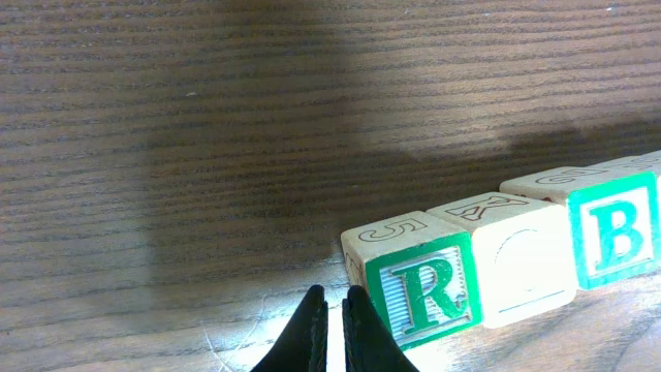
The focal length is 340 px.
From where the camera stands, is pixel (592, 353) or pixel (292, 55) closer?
pixel (292, 55)

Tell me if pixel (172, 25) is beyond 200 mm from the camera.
no

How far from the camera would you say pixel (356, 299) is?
83 mm

